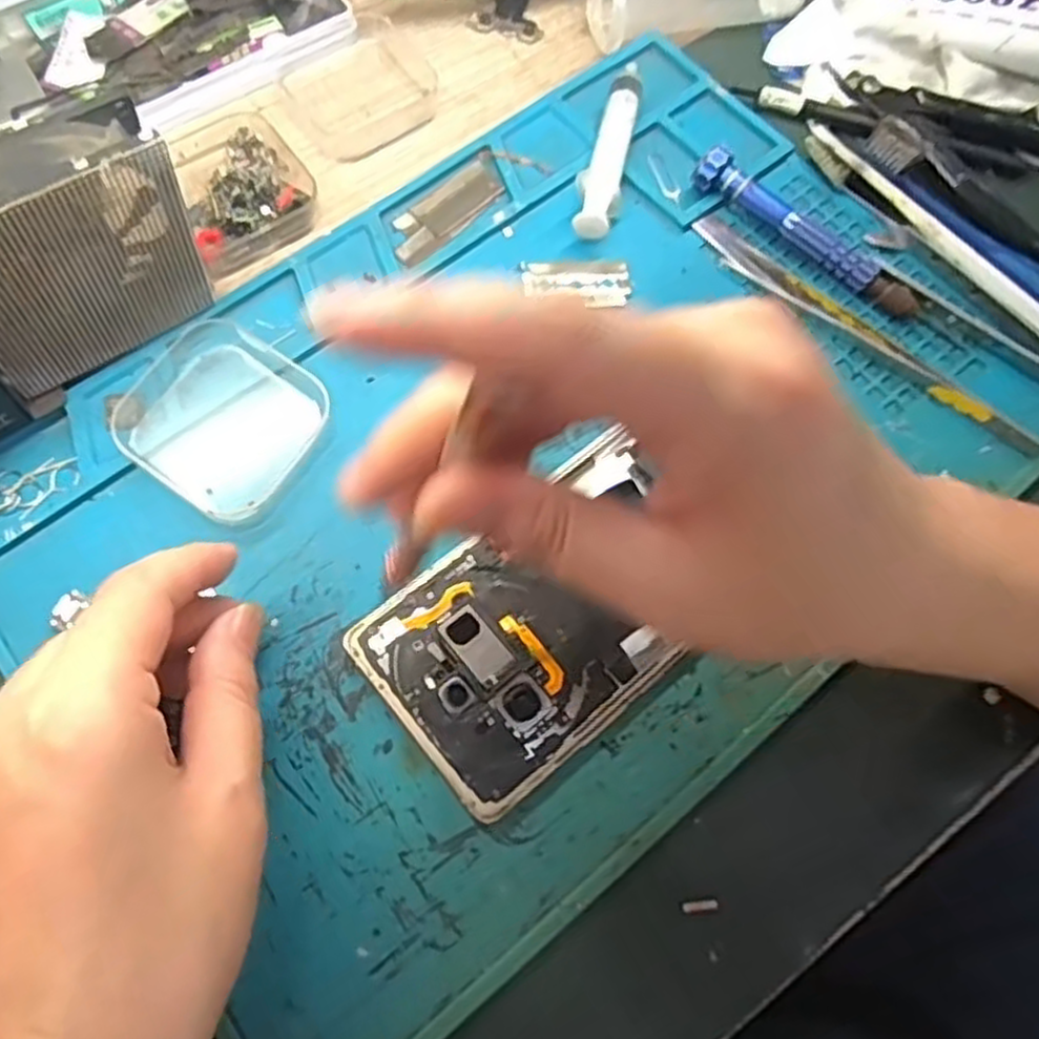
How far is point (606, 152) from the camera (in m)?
0.332
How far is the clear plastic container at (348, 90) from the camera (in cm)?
36.6
